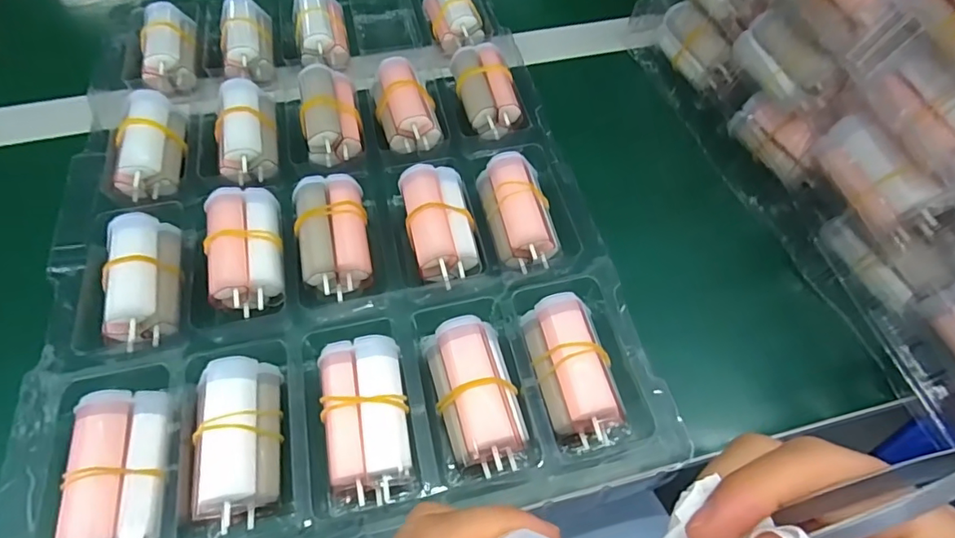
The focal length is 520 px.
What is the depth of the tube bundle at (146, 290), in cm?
26.7
